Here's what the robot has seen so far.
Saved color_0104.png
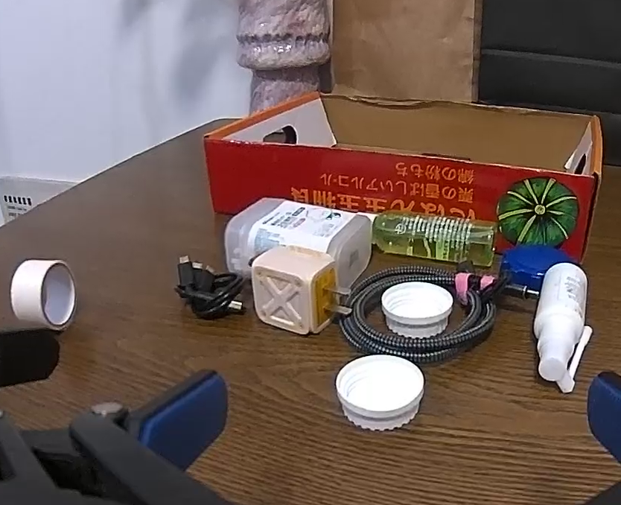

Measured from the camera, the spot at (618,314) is 312 mm away.
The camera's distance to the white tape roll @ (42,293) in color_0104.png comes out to 326 mm.
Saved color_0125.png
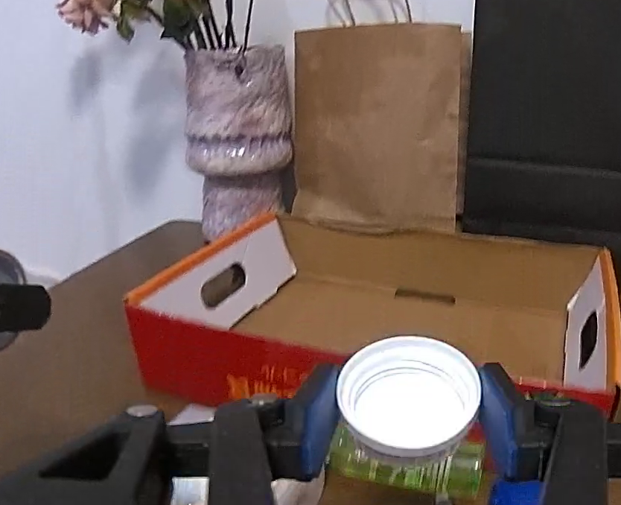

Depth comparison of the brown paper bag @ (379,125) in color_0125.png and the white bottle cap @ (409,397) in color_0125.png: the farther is the brown paper bag.
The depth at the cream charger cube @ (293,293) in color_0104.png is 315 mm.
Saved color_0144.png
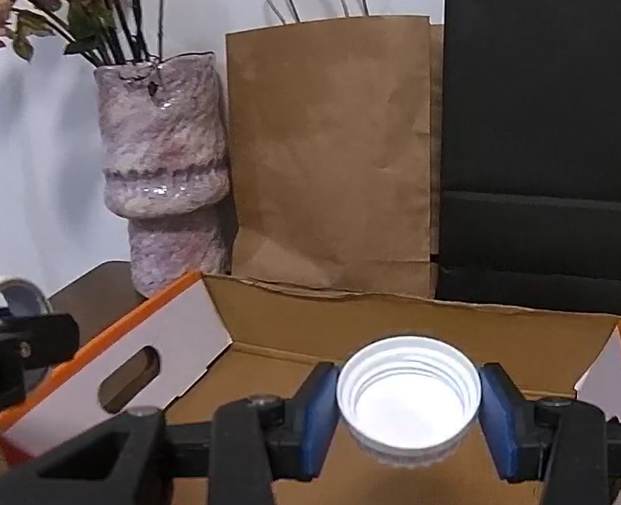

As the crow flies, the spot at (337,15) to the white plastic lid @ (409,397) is 460 mm.
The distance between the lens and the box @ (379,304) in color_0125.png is 519 mm.
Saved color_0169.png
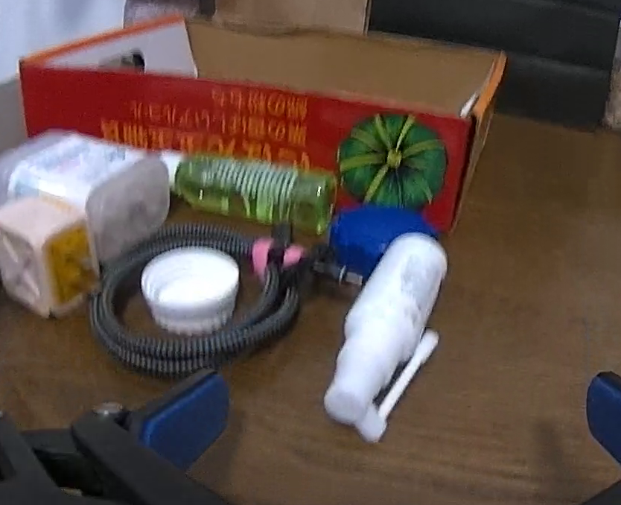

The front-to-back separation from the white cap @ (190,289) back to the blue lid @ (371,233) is 42 mm.
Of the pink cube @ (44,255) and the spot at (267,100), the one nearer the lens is the pink cube @ (44,255).
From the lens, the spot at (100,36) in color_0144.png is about 487 mm away.
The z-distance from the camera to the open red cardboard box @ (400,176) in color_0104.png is 407 mm.
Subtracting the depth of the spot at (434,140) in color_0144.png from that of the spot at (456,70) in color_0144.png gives -85 mm.
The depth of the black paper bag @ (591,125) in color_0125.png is 477 mm.
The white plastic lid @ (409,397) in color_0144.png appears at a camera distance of 136 mm.
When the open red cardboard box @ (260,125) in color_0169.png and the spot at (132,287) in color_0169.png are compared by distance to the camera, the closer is the spot at (132,287) in color_0169.png.
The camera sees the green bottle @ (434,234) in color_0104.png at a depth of 382 mm.
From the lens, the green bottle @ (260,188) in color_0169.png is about 290 mm away.
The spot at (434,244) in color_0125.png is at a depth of 506 mm.
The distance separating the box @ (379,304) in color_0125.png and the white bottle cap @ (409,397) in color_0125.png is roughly 387 mm.
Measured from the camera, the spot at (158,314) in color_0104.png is 357 mm away.
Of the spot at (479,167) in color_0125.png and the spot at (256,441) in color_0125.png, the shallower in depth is the spot at (256,441) in color_0125.png.
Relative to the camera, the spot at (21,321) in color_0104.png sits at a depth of 328 mm.
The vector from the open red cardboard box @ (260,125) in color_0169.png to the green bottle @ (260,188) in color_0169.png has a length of 41 mm.
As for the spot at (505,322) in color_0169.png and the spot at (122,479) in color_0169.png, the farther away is the spot at (505,322) in color_0169.png.
